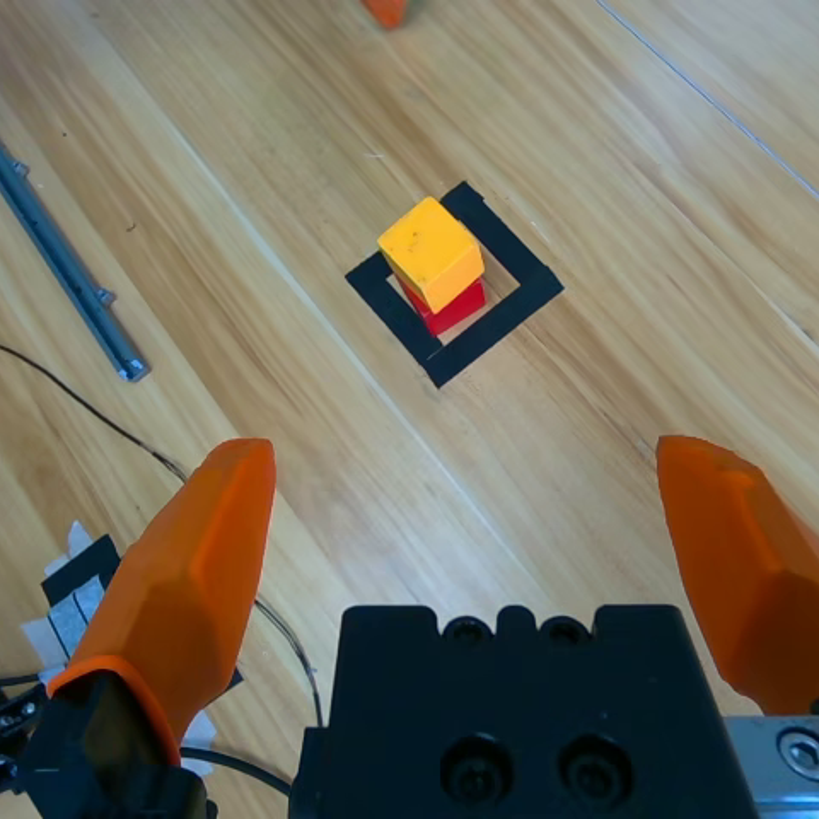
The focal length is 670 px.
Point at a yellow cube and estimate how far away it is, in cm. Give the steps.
Location: (434, 255)
Opposite edges: (402, 217), (463, 289)
Apparent size = √((463 − 402)² + (289 − 217)²) = 94 px
Actual size ≈ 5.1 cm
Distance from the camera = focal length × actual size ÷ apparent size = 670 × 5.1 ÷ 94 = 36.4 cm
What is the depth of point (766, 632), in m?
0.106
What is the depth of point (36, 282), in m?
0.482
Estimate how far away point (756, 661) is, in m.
0.108
